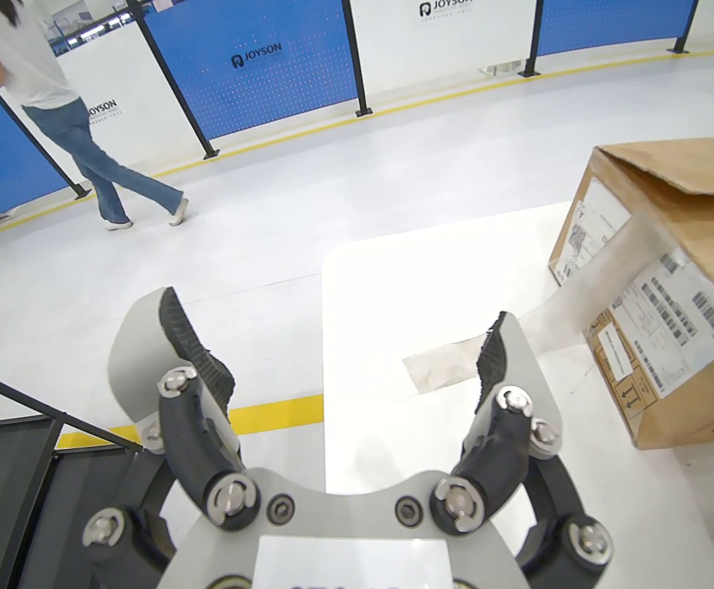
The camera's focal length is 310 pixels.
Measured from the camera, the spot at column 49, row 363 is 1.361 metres away.
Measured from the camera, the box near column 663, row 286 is 0.233 metres away.
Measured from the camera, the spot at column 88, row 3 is 4.022 metres away.
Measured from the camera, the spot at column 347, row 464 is 0.296 metres away.
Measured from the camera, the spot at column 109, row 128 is 2.392 metres away.
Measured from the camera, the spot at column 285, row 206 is 1.832 metres away.
